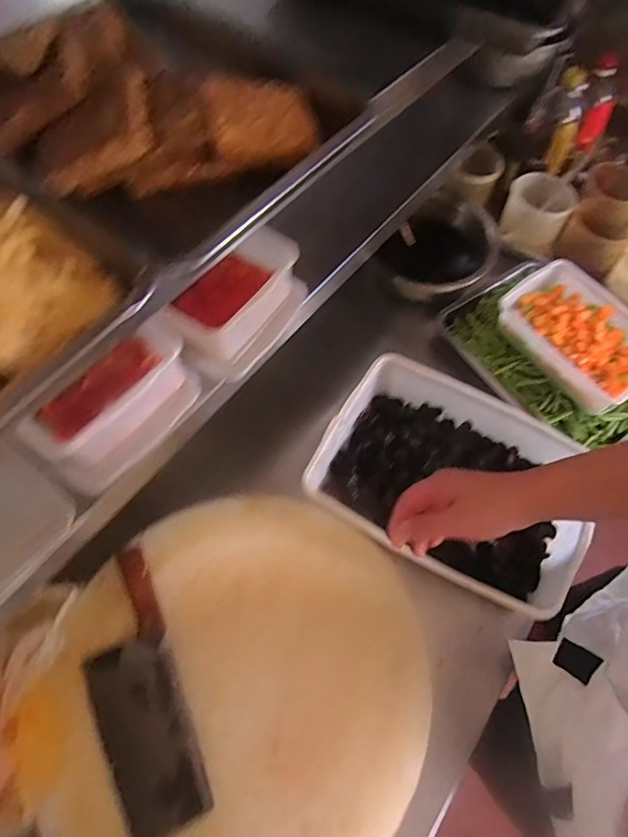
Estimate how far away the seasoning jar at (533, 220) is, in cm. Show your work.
Edges: (556, 176), (513, 250)
Actual span ~ 17.8 cm
Span in the image = sqrt((556 - 513)**2 + (250 - 176)**2) = 86 px
Focal length ~ 480 px
Distance = focal length * actual span / span in the image = 480 * 17.8 / 86 = 99.3 cm
